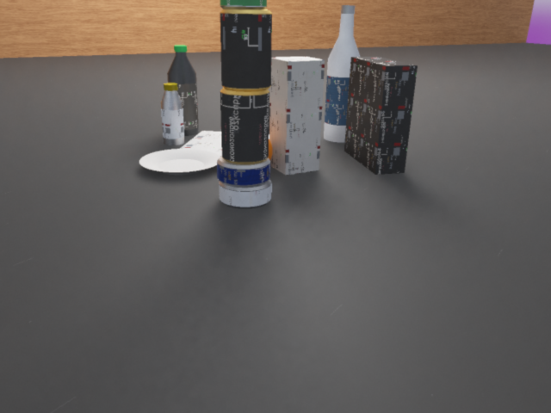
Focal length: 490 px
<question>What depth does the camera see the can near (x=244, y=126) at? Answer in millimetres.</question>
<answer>727</answer>
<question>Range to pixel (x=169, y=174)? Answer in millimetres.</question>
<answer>922</answer>
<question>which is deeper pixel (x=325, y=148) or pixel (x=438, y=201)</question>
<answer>pixel (x=325, y=148)</answer>
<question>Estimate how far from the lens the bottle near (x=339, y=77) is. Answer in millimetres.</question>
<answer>1115</answer>
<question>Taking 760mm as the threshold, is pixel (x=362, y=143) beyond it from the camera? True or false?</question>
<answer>True.</answer>
